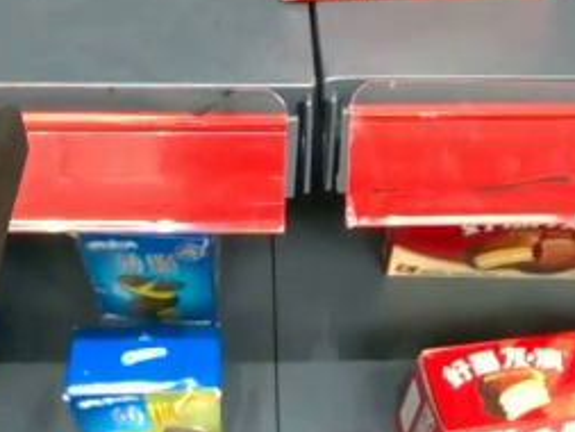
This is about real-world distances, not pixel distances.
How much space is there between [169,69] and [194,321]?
40.8cm

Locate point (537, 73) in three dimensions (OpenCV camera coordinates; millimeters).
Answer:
(77, -44, 229)

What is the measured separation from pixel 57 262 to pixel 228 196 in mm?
462

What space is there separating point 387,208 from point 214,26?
82 millimetres

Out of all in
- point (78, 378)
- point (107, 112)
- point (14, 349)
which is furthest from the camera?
point (14, 349)

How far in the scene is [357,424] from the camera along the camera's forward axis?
0.60m

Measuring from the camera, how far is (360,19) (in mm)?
242

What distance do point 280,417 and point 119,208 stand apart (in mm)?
398

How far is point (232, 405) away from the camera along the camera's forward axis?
0.60m

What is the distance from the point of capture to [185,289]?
0.58 m

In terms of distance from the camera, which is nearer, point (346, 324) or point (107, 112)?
point (107, 112)

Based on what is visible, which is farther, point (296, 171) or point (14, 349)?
point (14, 349)

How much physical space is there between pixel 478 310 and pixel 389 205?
1.454 ft

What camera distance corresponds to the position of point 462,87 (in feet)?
0.74

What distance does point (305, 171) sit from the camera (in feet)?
0.78

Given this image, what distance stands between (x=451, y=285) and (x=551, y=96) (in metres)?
0.45

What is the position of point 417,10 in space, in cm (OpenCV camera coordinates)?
(4.3, -6.9, 24.6)

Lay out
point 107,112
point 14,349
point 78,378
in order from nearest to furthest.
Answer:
point 107,112 → point 78,378 → point 14,349

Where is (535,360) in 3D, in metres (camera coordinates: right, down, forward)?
(0.166, 0.096, 0.514)

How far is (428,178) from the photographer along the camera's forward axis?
0.768 feet

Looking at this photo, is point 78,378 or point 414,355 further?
point 414,355

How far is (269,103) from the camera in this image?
22.5 centimetres

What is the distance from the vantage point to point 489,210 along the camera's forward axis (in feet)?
0.79
